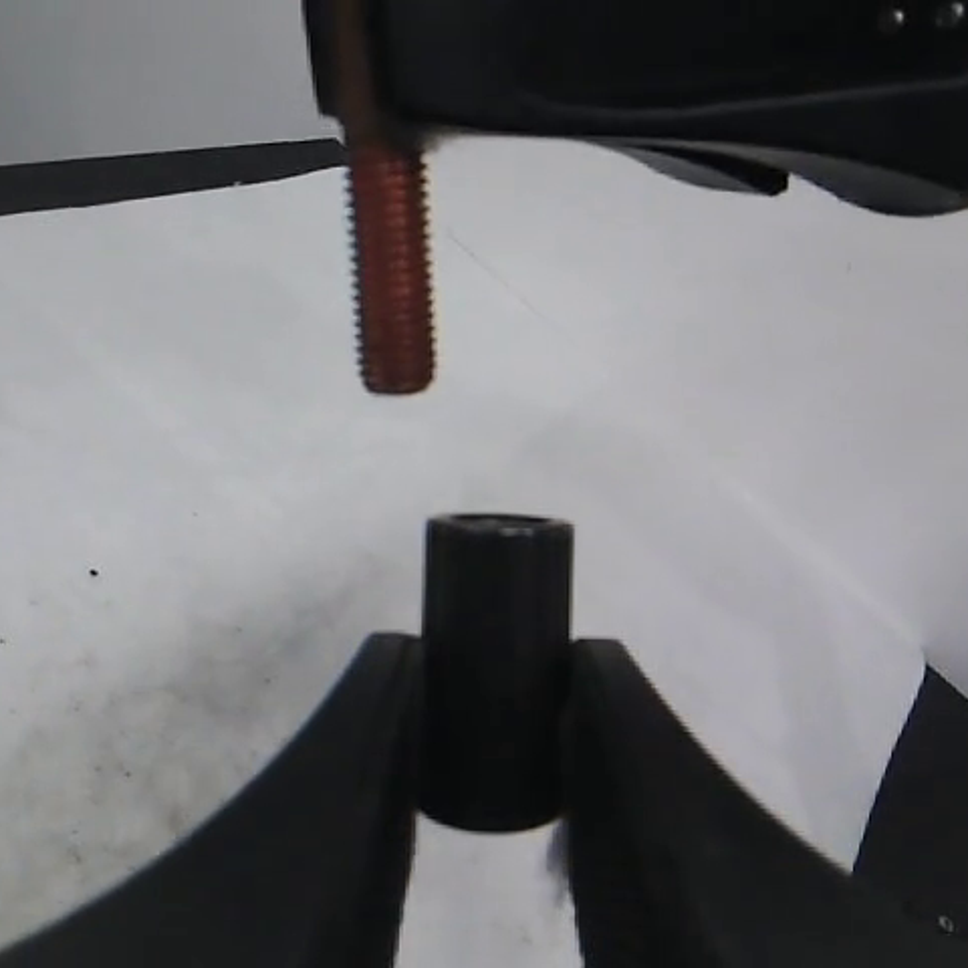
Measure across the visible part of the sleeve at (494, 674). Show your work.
Actual size ~ 3.4 cm
Opposite edges: (492, 832), (498, 515)
Size in pixels = sqrt((498 - 492)**2 + (832 - 515)**2) = 317 px
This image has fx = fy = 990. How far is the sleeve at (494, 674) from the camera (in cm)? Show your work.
Depth = focal length * actual size / size in pixels = 990 * 3.4 / 317 = 10.6 cm
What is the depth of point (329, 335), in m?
0.646
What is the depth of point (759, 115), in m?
0.110
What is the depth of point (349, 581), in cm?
50.4
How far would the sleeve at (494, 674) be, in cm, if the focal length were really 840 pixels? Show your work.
Depth = focal length * actual size / size in pixels = 840 * 3.4 / 317 = 9.0 cm
